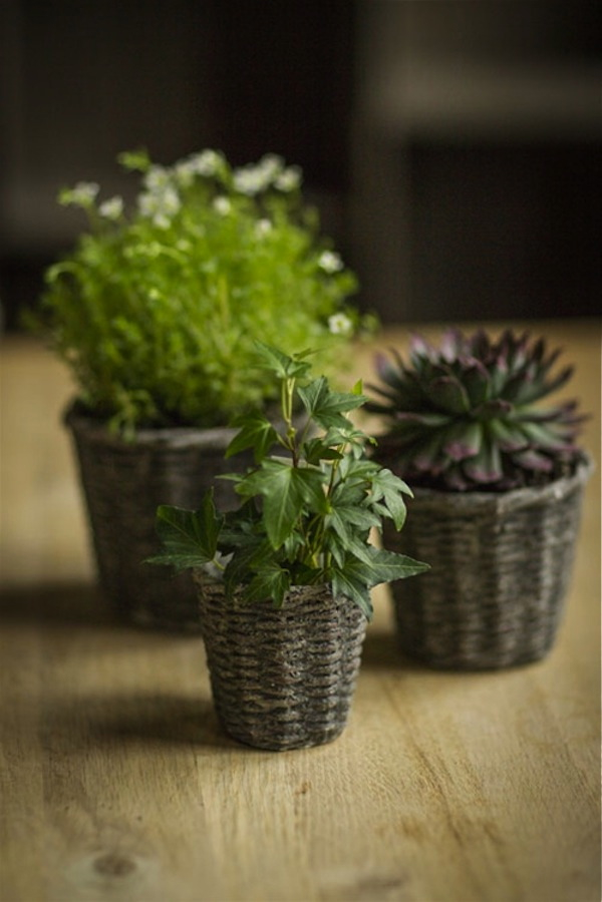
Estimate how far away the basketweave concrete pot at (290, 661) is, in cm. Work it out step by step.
Opposite edges: (293, 588), (293, 750)
Actual size ≈ 6.9 cm
Size in pixels = 750 - 588 = 162 px
Focal length ≈ 2090 px
Depth = focal length × actual size / size in pixels = 2090 × 6.9 / 162 = 89.0 cm
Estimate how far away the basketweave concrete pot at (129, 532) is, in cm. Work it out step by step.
Opposite edges: (154, 429), (154, 628)
Actual size ≈ 9.7 cm
Size in pixels = 628 - 429 = 199 px
Depth = focal length × actual size / size in pixels = 2090 × 9.7 / 199 = 101.9 cm
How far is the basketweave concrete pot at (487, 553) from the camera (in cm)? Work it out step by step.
Opposite edges: (589, 464), (409, 658)
Actual size ≈ 12.2 cm
Size in pixels = √((589 - 409)² + (658 - 464)²) = 265 px
Depth = focal length × actual size / size in pixels = 2090 × 12.2 / 265 = 96.2 cm
